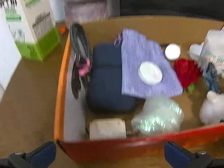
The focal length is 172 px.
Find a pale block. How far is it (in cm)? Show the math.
Location: (107, 129)
Edges: (88, 129), (125, 128)
Size in the image = √((125 - 88)² + (129 - 128)²) = 37 px
Real size ≈ 4.3 cm
Depth = focal length · real size / size in the image = 172 · 4.3 / 37 = 20.0 cm
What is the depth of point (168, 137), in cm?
15.5
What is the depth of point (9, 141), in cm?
22.8
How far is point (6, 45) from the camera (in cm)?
52.6
